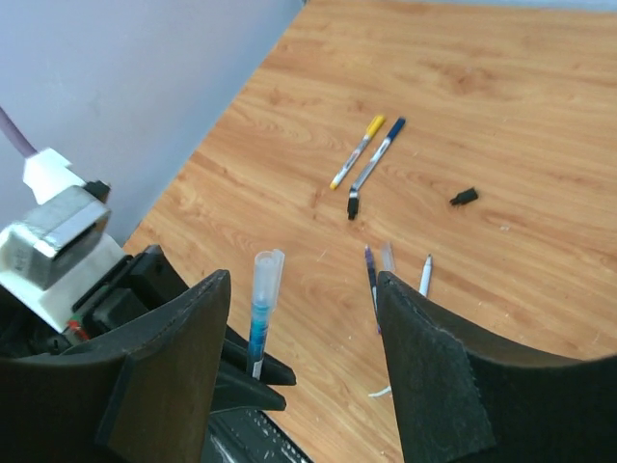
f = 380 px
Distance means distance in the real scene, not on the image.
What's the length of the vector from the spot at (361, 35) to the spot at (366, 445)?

Around 67.5 centimetres, point to point.

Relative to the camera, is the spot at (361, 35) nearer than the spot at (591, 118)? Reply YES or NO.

NO

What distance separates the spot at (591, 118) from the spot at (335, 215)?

It comes to 34.7 centimetres.

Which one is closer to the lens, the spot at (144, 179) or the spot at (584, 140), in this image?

That would be the spot at (584, 140).

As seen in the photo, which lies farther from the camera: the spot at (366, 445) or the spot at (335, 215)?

The spot at (335, 215) is farther.

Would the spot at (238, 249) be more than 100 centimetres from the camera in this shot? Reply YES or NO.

NO

